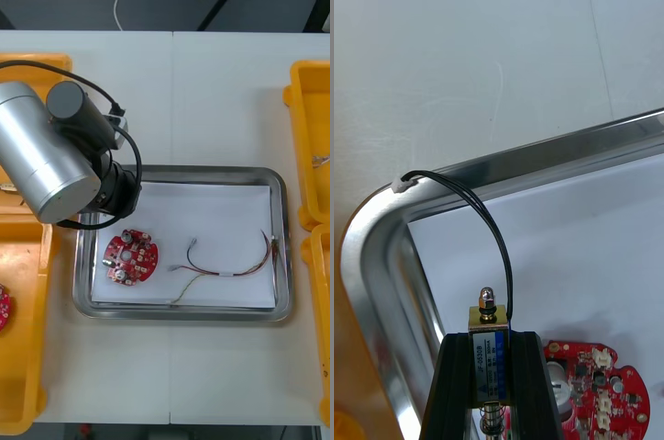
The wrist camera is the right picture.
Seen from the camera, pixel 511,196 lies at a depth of 14.7 centimeters.
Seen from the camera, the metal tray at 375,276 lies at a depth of 12.4 centimeters.
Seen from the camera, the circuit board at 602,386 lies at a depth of 15.7 centimeters.
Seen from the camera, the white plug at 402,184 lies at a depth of 11.4 centimeters.
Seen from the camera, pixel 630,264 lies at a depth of 16.0 centimeters.
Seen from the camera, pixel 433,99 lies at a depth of 13.9 centimeters.
